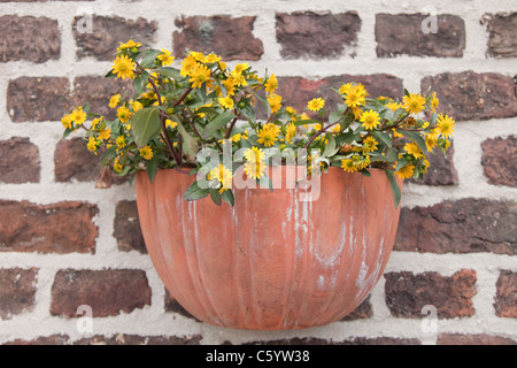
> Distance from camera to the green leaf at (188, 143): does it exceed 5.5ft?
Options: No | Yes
No
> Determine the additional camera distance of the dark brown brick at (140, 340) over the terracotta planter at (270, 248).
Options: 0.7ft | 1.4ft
0.7ft
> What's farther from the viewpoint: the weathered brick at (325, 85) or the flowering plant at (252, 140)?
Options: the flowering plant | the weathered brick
the weathered brick
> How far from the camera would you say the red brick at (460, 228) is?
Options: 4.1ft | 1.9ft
4.1ft
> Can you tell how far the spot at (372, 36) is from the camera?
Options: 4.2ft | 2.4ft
4.2ft
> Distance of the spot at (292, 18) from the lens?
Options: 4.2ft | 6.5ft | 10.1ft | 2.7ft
4.2ft
